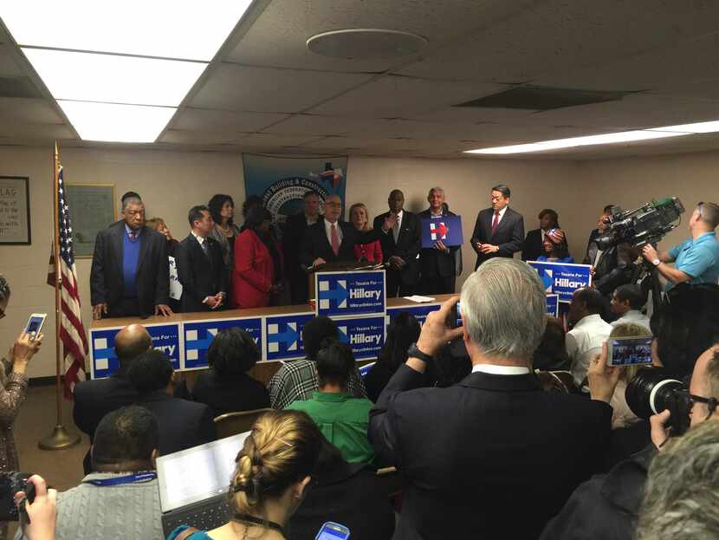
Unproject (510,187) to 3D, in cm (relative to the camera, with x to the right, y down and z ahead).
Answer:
(205, -112, 762)

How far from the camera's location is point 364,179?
264 inches

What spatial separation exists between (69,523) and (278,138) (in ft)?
12.4

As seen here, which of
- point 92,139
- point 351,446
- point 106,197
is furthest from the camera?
point 106,197

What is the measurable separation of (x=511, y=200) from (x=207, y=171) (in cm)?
403

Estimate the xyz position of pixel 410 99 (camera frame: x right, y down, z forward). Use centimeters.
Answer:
(26, -87, 287)

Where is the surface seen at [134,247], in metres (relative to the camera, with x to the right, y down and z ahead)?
(-1.75, -0.18, 4.36)

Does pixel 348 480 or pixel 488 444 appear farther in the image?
pixel 348 480

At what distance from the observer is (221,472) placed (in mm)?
1148

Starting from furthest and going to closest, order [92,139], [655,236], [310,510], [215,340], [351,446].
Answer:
[92,139], [655,236], [215,340], [351,446], [310,510]

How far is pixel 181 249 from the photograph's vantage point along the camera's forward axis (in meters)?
4.52

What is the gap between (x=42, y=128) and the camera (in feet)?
13.5

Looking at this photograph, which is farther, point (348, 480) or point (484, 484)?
point (348, 480)

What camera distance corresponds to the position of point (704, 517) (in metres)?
0.50

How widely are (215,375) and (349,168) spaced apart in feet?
13.9

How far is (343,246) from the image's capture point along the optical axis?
5.43 meters

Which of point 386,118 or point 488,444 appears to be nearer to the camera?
point 488,444

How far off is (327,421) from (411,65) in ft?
4.56

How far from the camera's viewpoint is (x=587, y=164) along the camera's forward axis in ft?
25.9

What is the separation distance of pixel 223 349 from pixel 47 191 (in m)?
3.81

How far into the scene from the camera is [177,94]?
2709 mm

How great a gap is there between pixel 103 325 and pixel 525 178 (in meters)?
5.86

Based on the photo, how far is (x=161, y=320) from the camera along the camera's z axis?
386 centimetres
